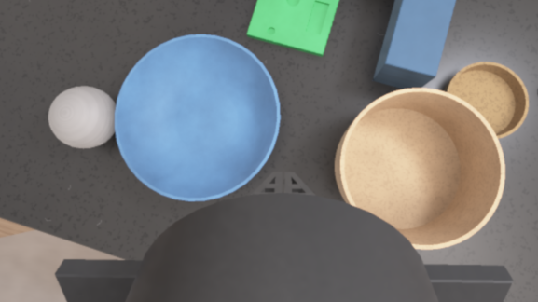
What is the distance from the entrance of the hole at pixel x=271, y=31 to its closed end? Around 4 mm
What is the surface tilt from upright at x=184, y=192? Around 28 degrees
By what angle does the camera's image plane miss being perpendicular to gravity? Around 7 degrees
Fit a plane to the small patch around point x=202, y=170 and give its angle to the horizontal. Around 34 degrees
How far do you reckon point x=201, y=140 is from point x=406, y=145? Around 228 mm
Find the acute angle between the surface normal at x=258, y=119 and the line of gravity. Around 38 degrees
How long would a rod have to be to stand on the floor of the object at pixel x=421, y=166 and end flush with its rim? Around 82 mm
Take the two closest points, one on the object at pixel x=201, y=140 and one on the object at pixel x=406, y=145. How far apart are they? Around 63 mm
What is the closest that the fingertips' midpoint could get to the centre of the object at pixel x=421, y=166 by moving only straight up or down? Around 109 mm
